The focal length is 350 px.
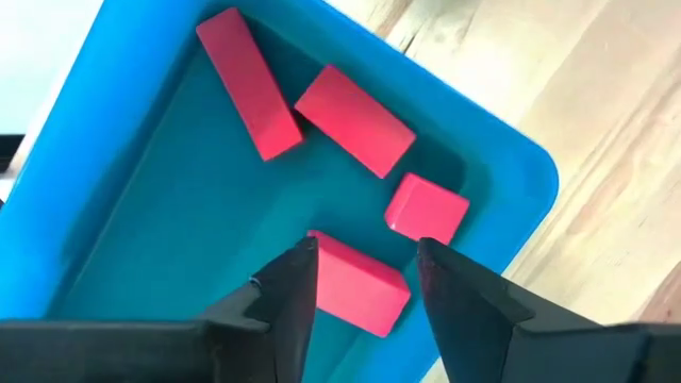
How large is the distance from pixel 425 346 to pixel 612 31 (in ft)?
0.639

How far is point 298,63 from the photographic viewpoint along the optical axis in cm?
18.8

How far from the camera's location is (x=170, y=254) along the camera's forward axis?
0.675 ft

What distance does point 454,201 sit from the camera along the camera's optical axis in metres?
0.171

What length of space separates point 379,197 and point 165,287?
0.463 ft

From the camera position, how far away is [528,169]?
0.145 m

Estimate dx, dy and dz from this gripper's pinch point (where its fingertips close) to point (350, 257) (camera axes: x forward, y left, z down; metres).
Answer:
(0.078, 0.006, 0.015)

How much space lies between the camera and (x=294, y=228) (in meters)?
0.203

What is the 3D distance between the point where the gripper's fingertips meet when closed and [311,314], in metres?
0.029

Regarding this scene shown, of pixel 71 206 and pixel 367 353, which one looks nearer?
pixel 71 206

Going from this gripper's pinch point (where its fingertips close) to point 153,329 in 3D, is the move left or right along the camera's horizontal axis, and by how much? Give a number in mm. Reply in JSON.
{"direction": "left", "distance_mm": 29}

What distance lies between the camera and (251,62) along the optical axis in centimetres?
17.2

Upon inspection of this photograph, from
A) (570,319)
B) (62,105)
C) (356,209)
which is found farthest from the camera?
(356,209)

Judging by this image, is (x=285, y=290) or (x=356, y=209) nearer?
(x=285, y=290)

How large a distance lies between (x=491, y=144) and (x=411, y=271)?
89mm

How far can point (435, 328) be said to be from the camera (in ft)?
0.298

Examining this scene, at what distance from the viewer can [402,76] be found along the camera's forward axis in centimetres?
14.1

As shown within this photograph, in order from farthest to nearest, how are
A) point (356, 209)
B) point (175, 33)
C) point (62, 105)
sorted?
point (356, 209)
point (175, 33)
point (62, 105)

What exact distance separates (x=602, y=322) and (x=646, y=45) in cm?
16.4

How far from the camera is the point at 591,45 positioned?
0.187 metres

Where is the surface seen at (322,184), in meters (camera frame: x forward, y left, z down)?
(0.199, 0.012, -0.006)

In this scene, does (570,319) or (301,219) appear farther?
(301,219)

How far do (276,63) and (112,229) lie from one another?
137 millimetres

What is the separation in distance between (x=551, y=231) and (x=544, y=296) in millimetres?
41

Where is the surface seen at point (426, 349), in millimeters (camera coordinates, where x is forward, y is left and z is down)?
(157, -38, 71)

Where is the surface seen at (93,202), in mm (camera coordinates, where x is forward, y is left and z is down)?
(184, 135, 4)

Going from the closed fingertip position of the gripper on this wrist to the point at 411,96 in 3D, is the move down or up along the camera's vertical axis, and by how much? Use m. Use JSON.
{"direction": "up", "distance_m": 0.065}
